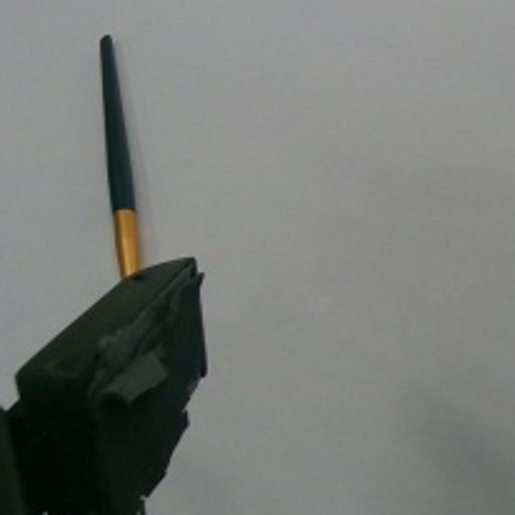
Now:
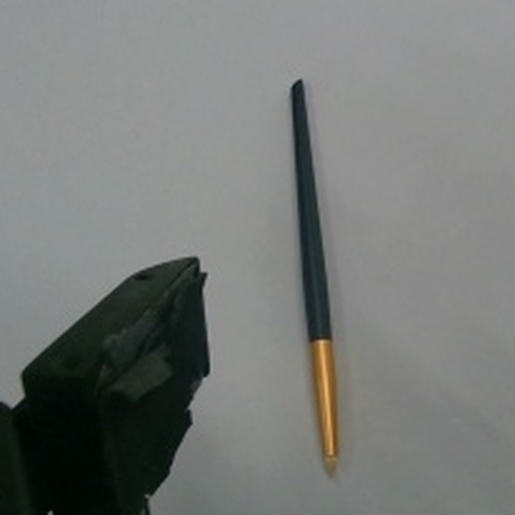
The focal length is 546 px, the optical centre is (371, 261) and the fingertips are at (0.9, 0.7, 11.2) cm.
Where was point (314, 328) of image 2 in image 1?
[116, 204]
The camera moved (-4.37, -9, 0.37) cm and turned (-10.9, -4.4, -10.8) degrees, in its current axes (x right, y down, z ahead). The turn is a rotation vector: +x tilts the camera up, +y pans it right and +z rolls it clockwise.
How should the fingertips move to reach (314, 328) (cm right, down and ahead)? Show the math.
Match in image 1: (116, 204)
Lens distortion: small
Without the rotation = (116, 204) rotated by (10.9, 4.4, 10.8) degrees = (180, 55)
Parallax in y = 55 - 328 = -273 px
Pixels from centre = 55 - 261 = -206 px
Depth = (focal length · move down - pixels from centre · move ahead) / parallax = (546 · (-9) - (-206) · 0.37) / (-273) = (-4914 - (-76.22)) / (-273) = -4837.78 / (-273) = 17.7 cm
Right of the camera = (x - centre x) · depth / focal length = (314 - 371) · 17.7 / 546 = -1.8 cm
Down from the camera = (y - centre y) · depth / focal length = (328 - 261) · 17.7 / 546 = 2.2 cm
From the fingertips = (right, down, depth) - fingertips = (-1.8, 2.2, 17.7) - (0.9, 0.7, 11.2) = (-2.7, 1.5, 6.5) cm
Between the fingers? no
